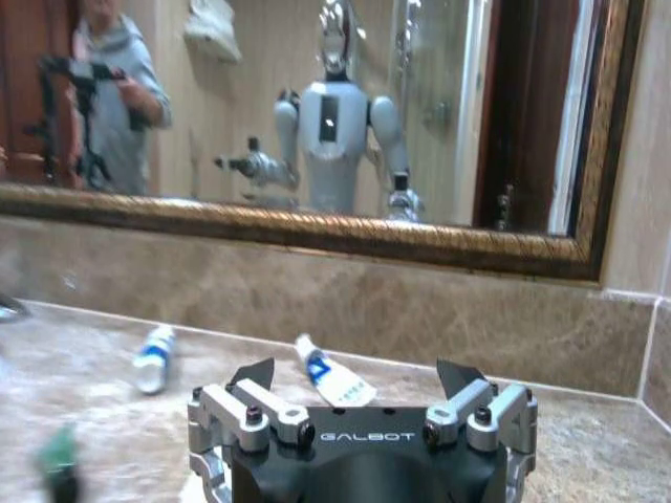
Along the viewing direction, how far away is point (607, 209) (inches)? roughly 19.4 in
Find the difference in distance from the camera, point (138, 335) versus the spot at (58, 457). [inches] roughly 10.1 in
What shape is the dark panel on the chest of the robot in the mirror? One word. Rectangular
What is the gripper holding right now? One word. Nothing
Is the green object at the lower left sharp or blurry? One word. Blurry
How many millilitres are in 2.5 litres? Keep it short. 2500 millilitres
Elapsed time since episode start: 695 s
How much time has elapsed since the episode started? 695 seconds
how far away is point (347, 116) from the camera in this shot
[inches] roughly 45.2 in
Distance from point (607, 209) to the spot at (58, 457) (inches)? roughly 28.2 in
